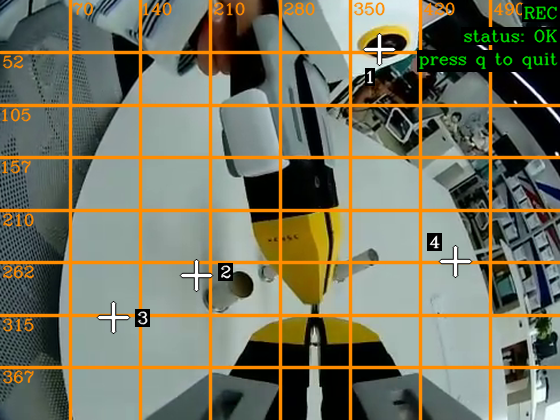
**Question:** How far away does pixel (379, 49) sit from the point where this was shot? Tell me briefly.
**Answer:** Approximately 9.5 cm.

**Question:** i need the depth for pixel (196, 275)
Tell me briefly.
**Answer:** 21.2 cm or so.

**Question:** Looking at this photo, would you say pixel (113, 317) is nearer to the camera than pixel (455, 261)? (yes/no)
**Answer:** Yes

